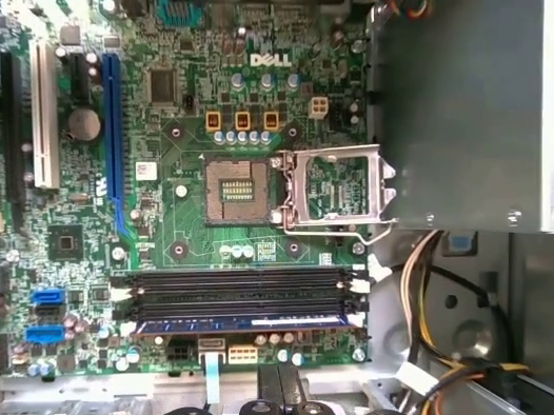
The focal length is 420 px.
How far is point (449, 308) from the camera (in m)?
0.293
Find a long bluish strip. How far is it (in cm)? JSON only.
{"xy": [242, 324], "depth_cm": 25.2}
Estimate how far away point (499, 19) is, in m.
0.154
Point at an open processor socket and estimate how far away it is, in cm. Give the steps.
Location: (232, 190)
Edge pixels: (205, 191), (268, 191)
Size in pixels = 268 - 205 = 63 px
True size: about 4.0 cm
Depth = focal length * true size / size in pixels = 420 * 4.0 / 63 = 26.7 cm
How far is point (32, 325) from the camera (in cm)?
26.5
